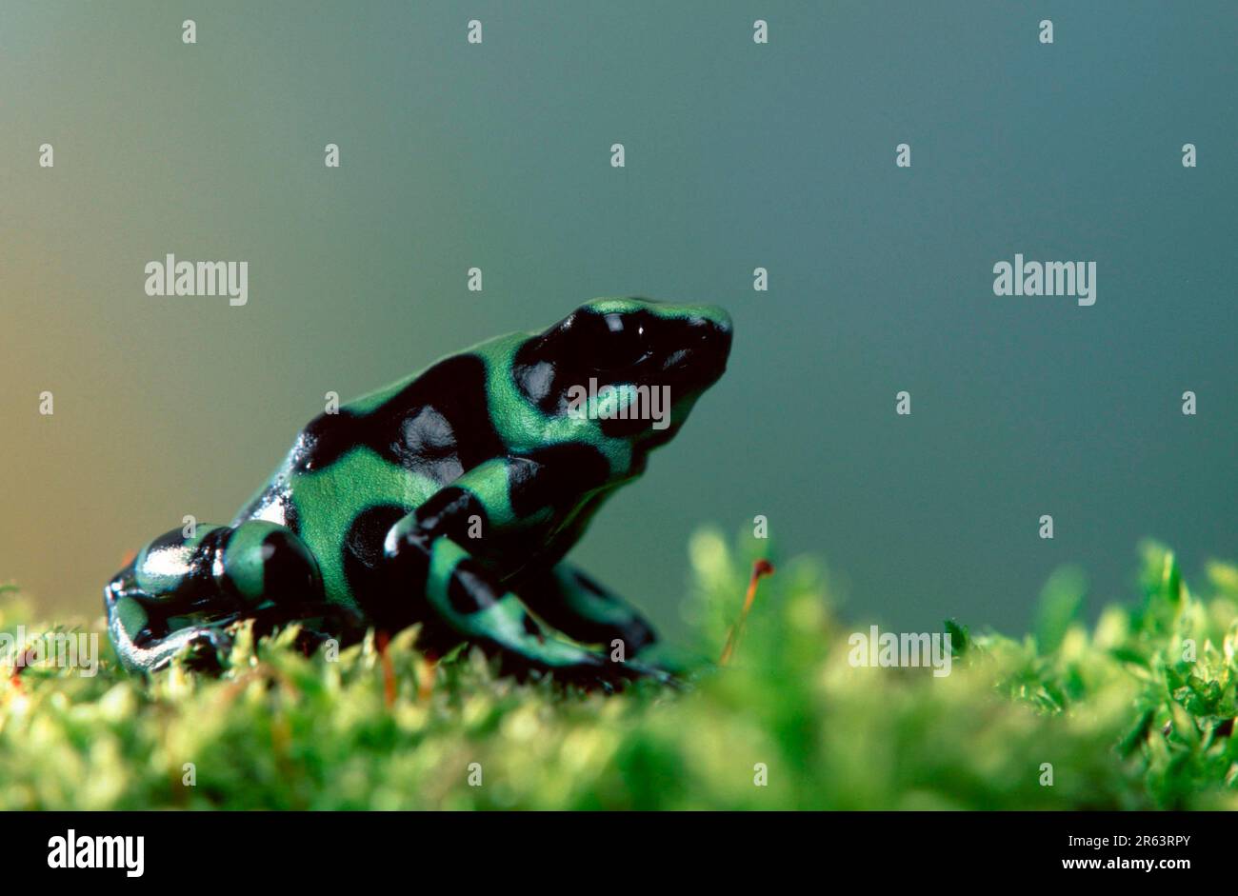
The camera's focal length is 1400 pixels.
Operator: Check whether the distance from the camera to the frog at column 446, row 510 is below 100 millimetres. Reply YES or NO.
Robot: YES
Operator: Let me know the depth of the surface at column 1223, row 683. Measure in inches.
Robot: 2.6 inches
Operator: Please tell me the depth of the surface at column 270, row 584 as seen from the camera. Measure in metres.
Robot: 0.067 metres
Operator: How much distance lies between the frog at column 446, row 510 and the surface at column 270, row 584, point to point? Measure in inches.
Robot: 0.4 inches
